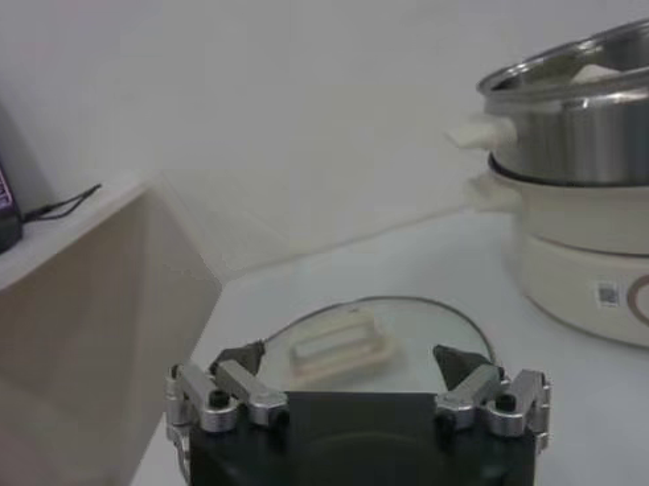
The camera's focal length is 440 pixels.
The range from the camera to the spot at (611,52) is 44.6 centimeters.
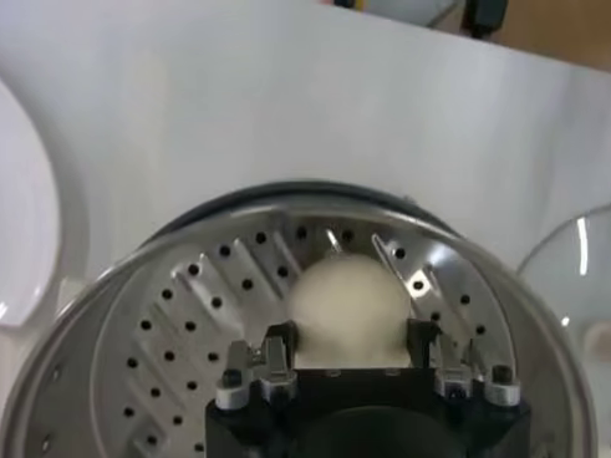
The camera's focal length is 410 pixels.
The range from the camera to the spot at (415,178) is 38.8 centimeters.
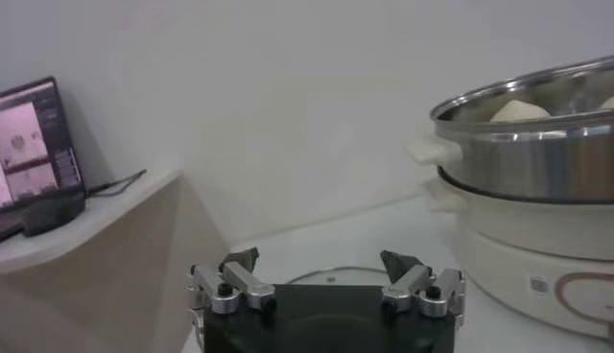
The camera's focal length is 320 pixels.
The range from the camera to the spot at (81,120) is 68.1 centimeters.
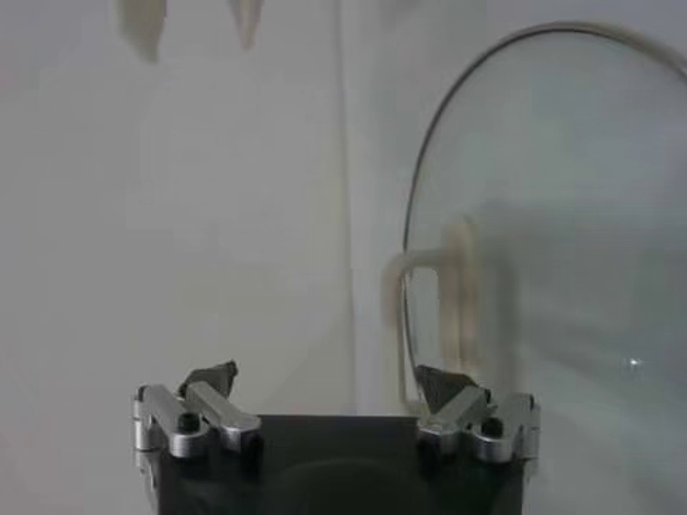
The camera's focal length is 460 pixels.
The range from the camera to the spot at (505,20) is 22.8 centimeters.
